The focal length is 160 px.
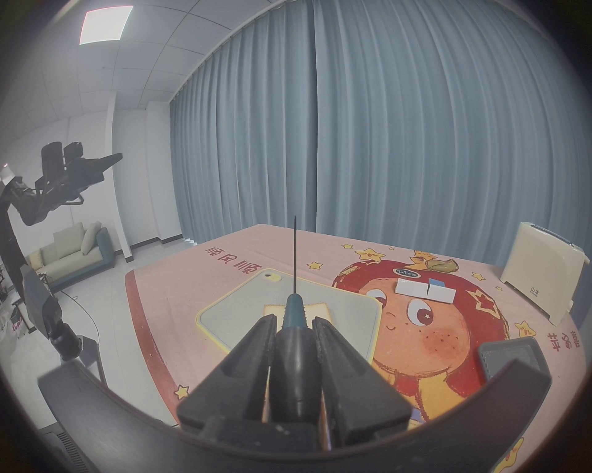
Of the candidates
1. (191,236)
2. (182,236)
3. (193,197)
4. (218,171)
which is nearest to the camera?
(218,171)

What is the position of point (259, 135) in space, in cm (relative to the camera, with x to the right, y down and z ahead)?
(-31.1, -86.9, 123.1)

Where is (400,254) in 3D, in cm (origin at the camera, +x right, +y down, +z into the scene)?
(30.2, 5.3, 41.1)

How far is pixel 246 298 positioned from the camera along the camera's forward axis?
271mm

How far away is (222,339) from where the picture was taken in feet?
0.609

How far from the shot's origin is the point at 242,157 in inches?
54.28

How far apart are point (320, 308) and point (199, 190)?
230.1 centimetres

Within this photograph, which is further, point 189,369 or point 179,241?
point 179,241

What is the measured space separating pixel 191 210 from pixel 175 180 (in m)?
0.778

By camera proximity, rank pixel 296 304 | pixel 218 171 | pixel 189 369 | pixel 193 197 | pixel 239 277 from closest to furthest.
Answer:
pixel 296 304 < pixel 189 369 < pixel 239 277 < pixel 218 171 < pixel 193 197

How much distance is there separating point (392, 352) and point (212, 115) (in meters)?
2.251

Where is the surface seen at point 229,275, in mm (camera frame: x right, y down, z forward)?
(-150, 89, 346)

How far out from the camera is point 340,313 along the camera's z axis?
9.02 inches

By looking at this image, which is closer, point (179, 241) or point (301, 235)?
point (301, 235)

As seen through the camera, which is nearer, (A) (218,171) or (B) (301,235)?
(B) (301,235)

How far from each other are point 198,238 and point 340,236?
2.270 metres

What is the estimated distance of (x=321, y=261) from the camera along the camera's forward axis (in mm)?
397

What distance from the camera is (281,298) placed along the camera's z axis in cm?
27.1

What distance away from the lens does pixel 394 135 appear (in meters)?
0.709

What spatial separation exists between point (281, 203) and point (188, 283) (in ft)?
3.413

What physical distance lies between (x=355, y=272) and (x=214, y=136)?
6.434 feet

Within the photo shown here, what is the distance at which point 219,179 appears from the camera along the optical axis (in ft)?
5.407

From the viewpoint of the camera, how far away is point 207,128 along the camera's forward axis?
5.057 ft
